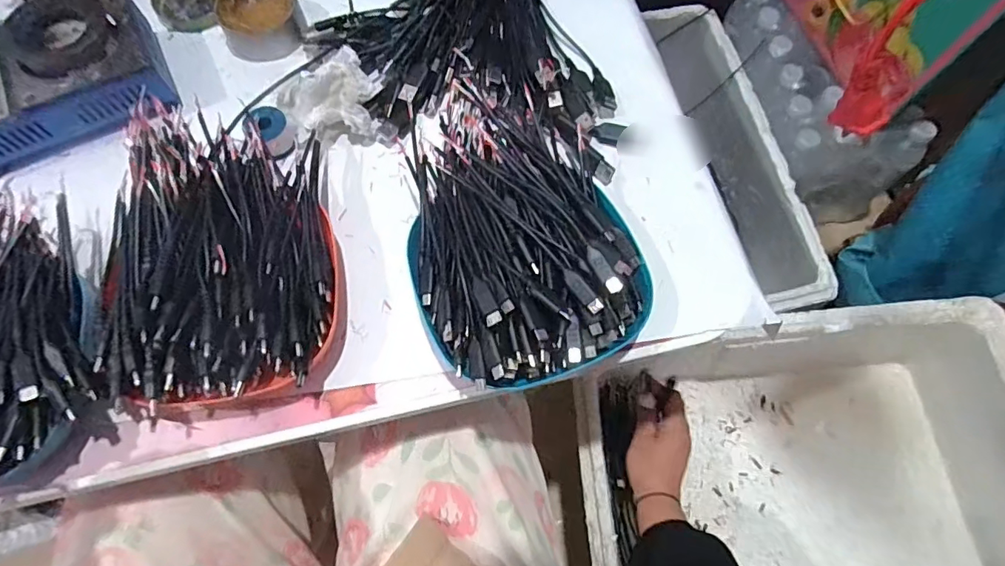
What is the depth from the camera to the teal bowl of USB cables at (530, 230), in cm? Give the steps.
Edge pixels: (473, 76), (473, 380)
Physical size across the line of sight ≈ 19.3 cm
Size in pixels = 380 − 76 = 304 px
Focal length ≈ 520 px
Depth = focal length × physical size / size in pixels = 520 × 19.3 / 304 = 33.0 cm
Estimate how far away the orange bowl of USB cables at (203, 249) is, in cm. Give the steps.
Edge pixels: (154, 98), (154, 405)
Physical size across the line of sight ≈ 19.0 cm
Size in pixels = 405 − 98 = 307 px
Depth = focal length × physical size / size in pixels = 520 × 19.0 / 307 = 32.2 cm
